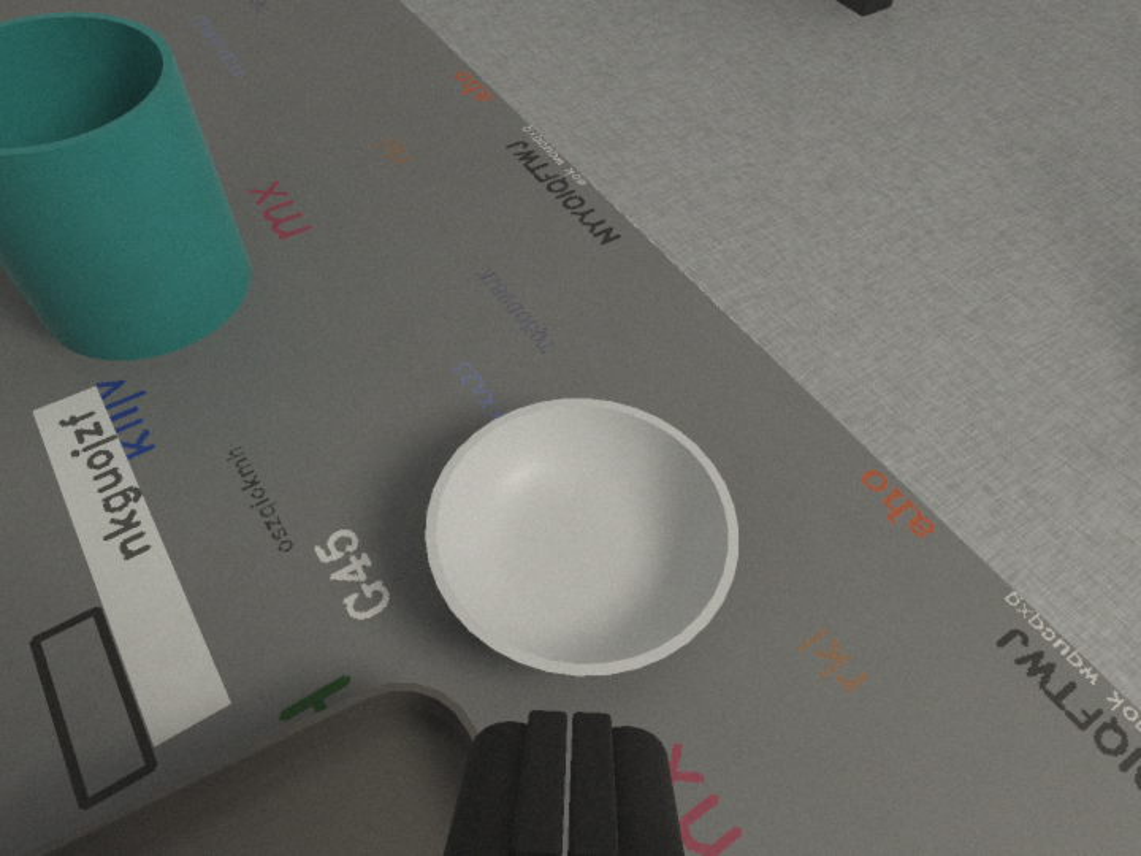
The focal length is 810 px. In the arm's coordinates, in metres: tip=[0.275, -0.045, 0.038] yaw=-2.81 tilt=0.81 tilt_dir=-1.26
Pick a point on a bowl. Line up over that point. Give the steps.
Bowl: pixel (582, 536)
Where the gripper would land if lowered straight down: (554, 850)
Gap right in the image ≈ 0.004 m
Gap up in the image ≈ 0.086 m
Image right, in the arm's axes = (cos(yaw), sin(yaw)) = (cos(-2.81), sin(-2.81)) = (-0.946, -0.326)
Image up, in the arm's axes = (-sin(yaw), cos(yaw)) = (0.326, -0.946)
Move = gap right * image right + gap up * image up = 0.004 * (-0.946, -0.326) + 0.086 * (0.326, -0.946) = (0.024, -0.083) m
Target = tip + move = (0.275, -0.045) + (0.024, -0.083) = (0.299, -0.128) m
Distance to move = sqrt(0.024^2 + (-0.083)^2) = 0.086 m
Lined up before moving (within 0.02 m)? 0.086 >= 0.02, so no
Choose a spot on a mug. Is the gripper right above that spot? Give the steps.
Mug: pixel (113, 194)
Where the gripper would land if lowered straight down: (554, 850)
Gap right in the image ≈ -0.139 m
Gap up in the image ≈ 0.158 m
Image right, in the arm's axes = (cos(yaw), sin(yaw)) = (cos(-2.81), sin(-2.81)) = (-0.946, -0.326)
Image up, in the arm's axes = (-sin(yaw), cos(yaw)) = (0.326, -0.946)
Move = gap right * image right + gap up * image up = -0.139 * (-0.946, -0.326) + 0.158 * (0.326, -0.946) = (0.183, -0.104) m
Target = tip + move = (0.275, -0.045) + (0.183, -0.104) = (0.458, -0.149) m
Distance to move = sqrt(0.183^2 + (-0.104)^2) = 0.210 m
Lined up (within 0.02 m)? 0.210 >= 0.02, so no
